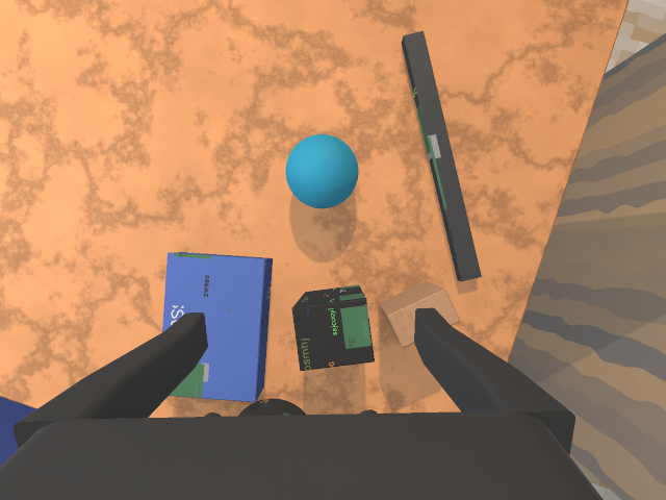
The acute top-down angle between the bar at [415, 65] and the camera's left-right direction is 77°.
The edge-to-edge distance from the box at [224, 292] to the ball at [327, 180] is 53 mm.
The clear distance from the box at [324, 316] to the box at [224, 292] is 30 mm.
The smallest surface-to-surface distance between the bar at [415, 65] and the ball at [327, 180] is 64 mm.
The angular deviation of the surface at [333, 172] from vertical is 67°.
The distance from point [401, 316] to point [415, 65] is 205 mm.
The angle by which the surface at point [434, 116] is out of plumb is 90°.
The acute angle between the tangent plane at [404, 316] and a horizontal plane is 1°.
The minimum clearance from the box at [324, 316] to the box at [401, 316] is 14 mm.
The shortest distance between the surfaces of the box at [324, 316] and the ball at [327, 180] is 66 mm.
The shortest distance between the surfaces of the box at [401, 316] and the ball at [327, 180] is 87 mm.
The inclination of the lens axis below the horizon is 89°.
